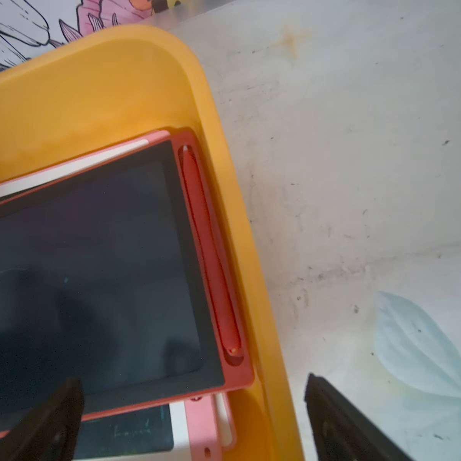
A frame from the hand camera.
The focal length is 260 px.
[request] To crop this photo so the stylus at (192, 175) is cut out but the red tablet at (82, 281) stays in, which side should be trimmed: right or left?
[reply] right
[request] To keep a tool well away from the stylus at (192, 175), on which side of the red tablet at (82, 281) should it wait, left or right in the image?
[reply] left
